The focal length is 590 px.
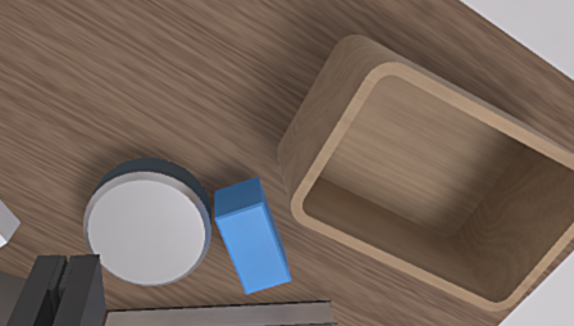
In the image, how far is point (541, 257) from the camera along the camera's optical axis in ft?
1.15

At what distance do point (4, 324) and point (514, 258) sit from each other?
0.33 m

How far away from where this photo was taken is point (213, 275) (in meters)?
0.43

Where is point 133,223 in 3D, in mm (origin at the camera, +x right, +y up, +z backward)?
(-99, -39, -370)

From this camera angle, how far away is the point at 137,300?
0.43m

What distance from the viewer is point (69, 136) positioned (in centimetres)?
38.1

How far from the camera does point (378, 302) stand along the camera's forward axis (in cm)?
45.2

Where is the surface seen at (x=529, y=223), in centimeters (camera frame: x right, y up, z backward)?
(14.3, -3.8, -37.2)

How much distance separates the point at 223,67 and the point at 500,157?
194 mm

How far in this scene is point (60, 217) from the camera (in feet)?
1.31

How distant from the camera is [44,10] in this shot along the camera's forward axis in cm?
35.2

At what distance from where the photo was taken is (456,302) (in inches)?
18.06
